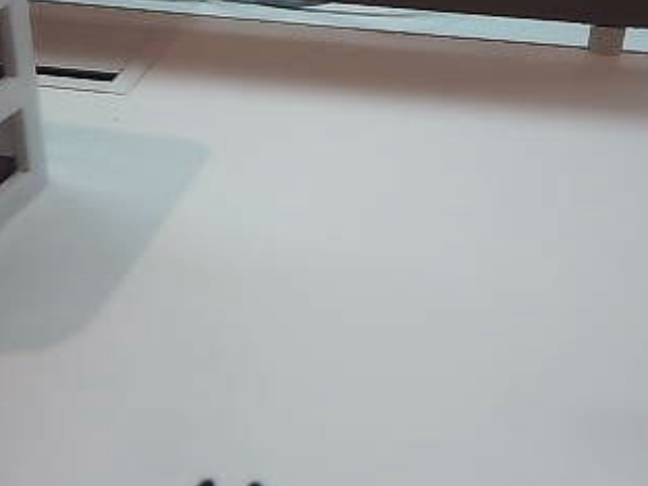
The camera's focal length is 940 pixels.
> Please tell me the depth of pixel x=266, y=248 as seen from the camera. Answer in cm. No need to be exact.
Estimated at 44 cm.
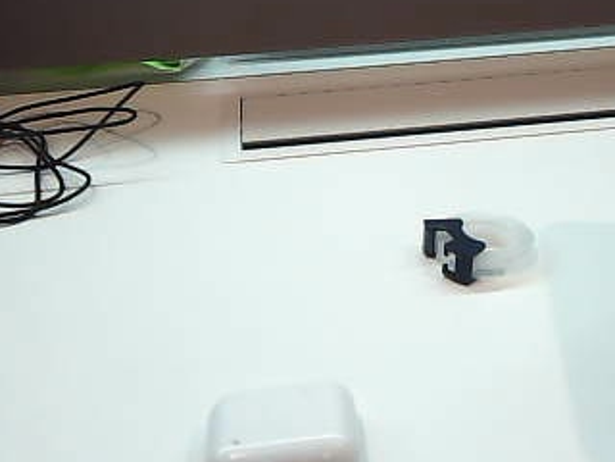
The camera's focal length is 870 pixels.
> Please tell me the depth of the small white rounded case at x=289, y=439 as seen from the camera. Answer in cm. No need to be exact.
Estimated at 32 cm.
